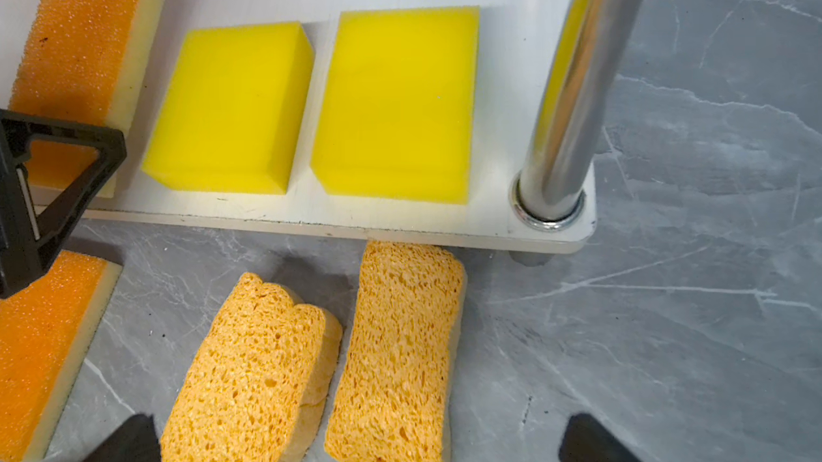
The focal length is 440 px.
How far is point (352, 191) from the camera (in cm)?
21.1
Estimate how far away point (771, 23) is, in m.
0.28
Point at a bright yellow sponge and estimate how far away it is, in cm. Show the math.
Location: (395, 118)
Edges: (388, 197), (400, 10)
Size in the image = sqrt((400 - 388)^2 + (197 - 10)^2) = 187 px
Real size ≈ 8.8 cm
Depth = focal length * real size / size in the image = 440 * 8.8 / 187 = 20.7 cm
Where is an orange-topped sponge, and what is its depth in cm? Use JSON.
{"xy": [8, 395], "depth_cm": 26.8}
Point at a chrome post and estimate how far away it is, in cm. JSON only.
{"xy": [547, 194], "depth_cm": 17.2}
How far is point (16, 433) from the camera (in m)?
0.26
